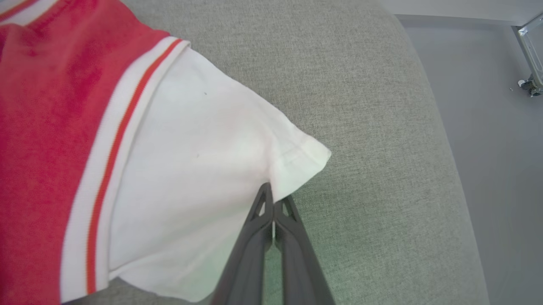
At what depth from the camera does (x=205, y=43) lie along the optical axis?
16.4 cm

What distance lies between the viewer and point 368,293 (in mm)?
149

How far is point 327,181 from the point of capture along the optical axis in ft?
0.476

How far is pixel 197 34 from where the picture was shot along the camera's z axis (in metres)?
0.166

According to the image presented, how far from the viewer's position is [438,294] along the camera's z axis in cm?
15.3

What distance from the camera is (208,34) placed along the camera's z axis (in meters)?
0.165

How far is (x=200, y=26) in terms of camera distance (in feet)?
0.550
